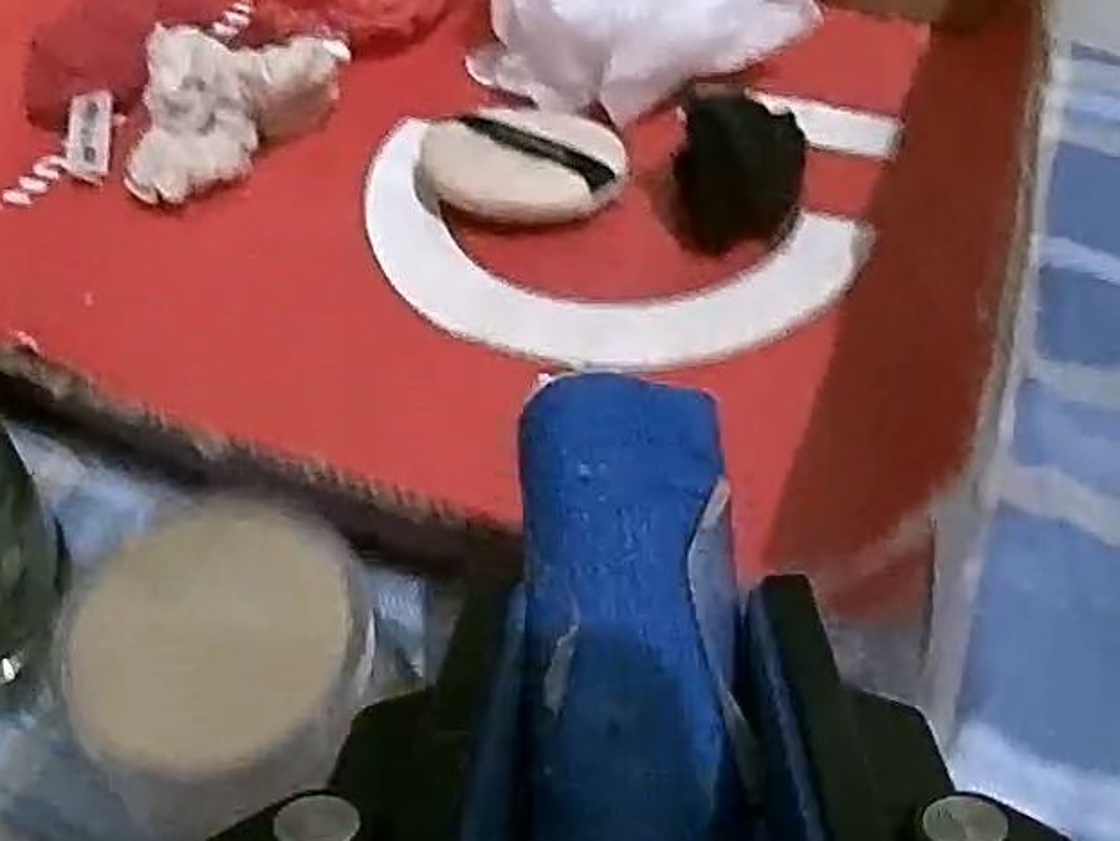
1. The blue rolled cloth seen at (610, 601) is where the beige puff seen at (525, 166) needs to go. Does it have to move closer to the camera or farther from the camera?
closer
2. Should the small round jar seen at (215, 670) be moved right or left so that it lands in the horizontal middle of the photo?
right
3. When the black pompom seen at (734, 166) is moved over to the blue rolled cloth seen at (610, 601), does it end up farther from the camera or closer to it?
closer
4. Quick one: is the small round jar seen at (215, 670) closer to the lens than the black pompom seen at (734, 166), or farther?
closer
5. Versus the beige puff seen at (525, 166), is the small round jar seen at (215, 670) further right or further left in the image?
left
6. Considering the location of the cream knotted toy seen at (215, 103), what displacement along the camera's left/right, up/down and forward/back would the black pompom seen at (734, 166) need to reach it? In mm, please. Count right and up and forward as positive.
(-137, +24, +29)
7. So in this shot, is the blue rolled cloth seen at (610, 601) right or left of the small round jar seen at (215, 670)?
right
